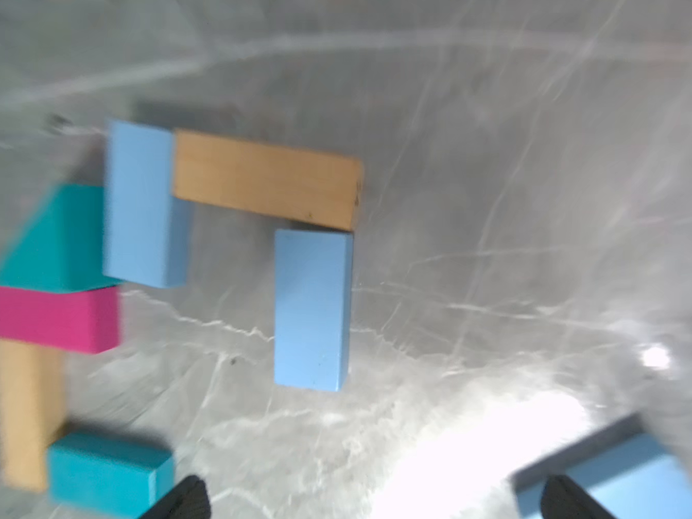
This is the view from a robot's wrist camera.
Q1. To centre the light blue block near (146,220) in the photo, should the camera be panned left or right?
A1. left

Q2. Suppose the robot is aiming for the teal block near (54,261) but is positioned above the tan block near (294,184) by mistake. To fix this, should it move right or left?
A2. left

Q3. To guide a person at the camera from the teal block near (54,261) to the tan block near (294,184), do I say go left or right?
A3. right

